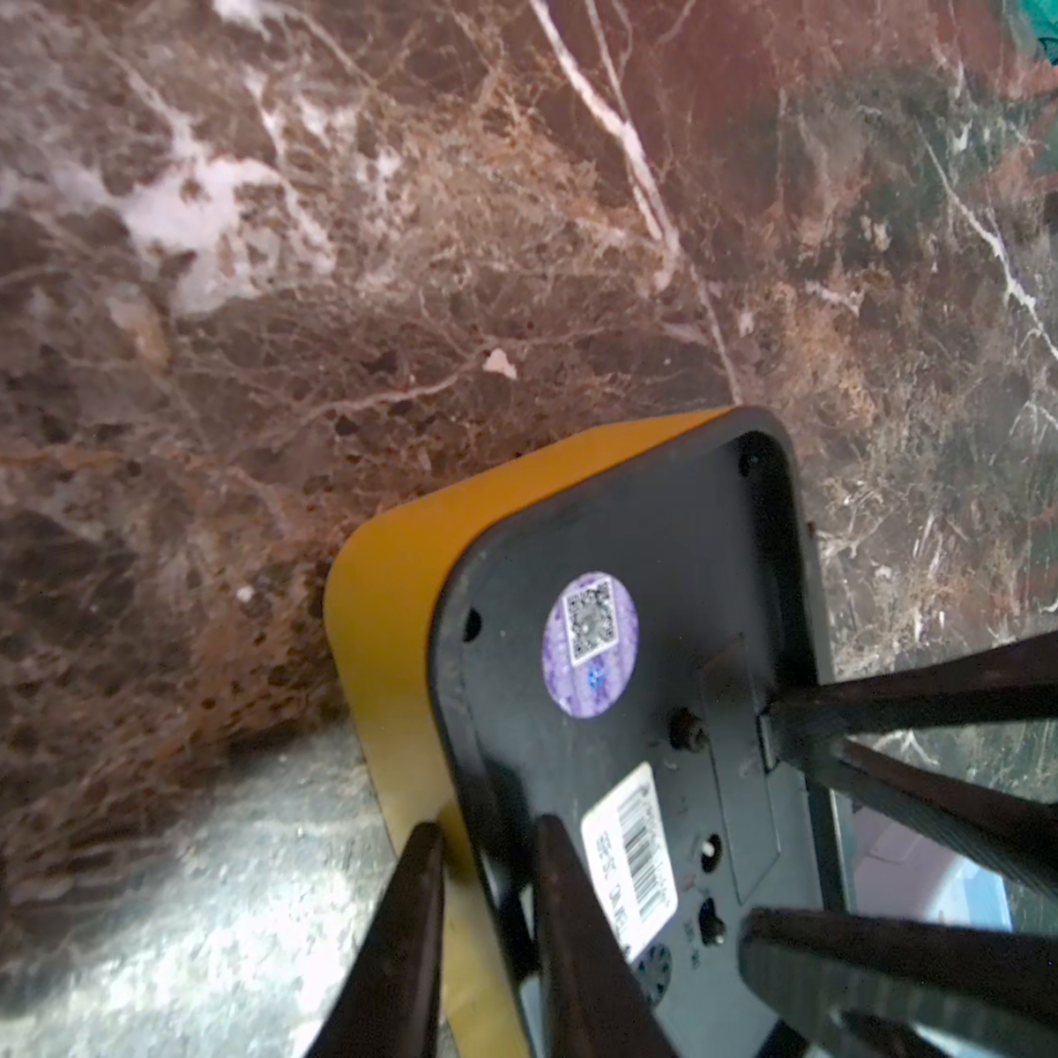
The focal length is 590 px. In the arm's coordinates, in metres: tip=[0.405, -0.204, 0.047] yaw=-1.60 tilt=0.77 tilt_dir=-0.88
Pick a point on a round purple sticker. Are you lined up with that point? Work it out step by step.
Round purple sticker: at (589, 651)
Where the gripper would land if lowered vertically: (483, 849)
Error right in the image ≈ 0.018 m
Error up in the image ≈ 0.028 m
Image right, in the arm's axes = (cos(yaw), sin(yaw)) = (cos(-1.60), sin(-1.60)) = (-0.029, -1.000)
Image up, in the arm's axes = (-sin(yaw), cos(yaw)) = (1.000, -0.029)
Move = error right · image right + error up · image up = 0.018 · (-0.029, -1.000) + 0.028 · (1.000, -0.029) = (0.027, -0.019) m
Target = tip + move = (0.405, -0.204) + (0.027, -0.019) = (0.432, -0.223) m
Length of the move = √(0.027² + (-0.019)²) = 0.033 m
Lined up (within 0.02 m)? 0.033 ≥ 0.02, so no
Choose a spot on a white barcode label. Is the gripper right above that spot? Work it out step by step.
White barcode label: at (630, 868)
Where the gripper would land if lowered vertically: (483, 849)
Error right in the image ≈ 0.030 m
Error up in the image ≈ -0.011 m
Image right, in the arm's axes = (cos(yaw), sin(yaw)) = (cos(-1.60), sin(-1.60)) = (-0.029, -1.000)
Image up, in the arm's axes = (-sin(yaw), cos(yaw)) = (1.000, -0.029)
Move = error right · image right + error up · image up = 0.030 · (-0.029, -1.000) + (-0.011) · (1.000, -0.029) = (-0.012, -0.030) m
Target = tip + move = (0.405, -0.204) + (-0.012, -0.030) = (0.393, -0.234) m
Length of the move = √((-0.012)² + (-0.030)²) = 0.032 m
Lined up (within 0.02 m)? 0.032 ≥ 0.02, so no
